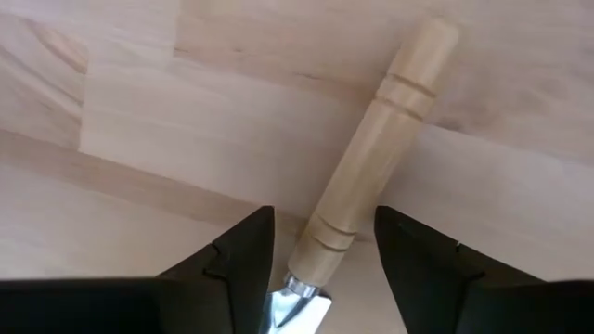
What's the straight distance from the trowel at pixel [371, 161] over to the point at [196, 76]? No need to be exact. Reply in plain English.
Just about 7 centimetres.
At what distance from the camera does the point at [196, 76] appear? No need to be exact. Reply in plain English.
Approximately 11 centimetres.
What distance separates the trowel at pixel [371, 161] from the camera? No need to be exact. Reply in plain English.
Roughly 10 centimetres from the viewpoint.
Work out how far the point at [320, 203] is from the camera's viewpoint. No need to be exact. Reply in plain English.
11 centimetres or so.
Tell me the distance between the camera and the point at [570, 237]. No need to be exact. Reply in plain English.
About 10 centimetres.
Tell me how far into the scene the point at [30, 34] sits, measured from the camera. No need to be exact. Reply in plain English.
Depth: 12 centimetres.
